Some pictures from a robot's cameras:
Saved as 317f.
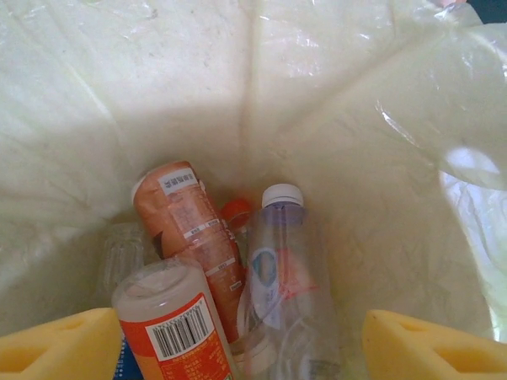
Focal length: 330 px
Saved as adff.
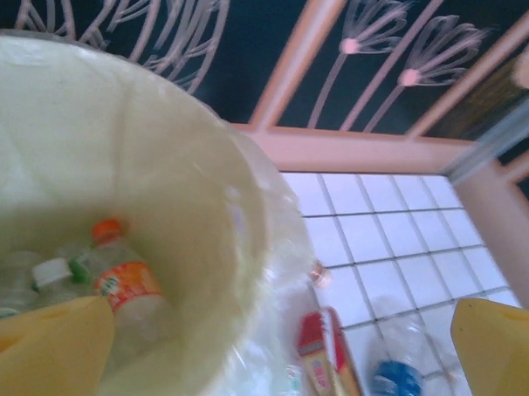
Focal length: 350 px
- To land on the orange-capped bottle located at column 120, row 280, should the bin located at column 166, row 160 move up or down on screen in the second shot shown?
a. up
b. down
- b.
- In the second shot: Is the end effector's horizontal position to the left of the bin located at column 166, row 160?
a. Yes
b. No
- b.
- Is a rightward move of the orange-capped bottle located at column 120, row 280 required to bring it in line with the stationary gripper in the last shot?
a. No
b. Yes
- b.
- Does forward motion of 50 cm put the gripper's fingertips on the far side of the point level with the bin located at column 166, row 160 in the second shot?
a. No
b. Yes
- b.
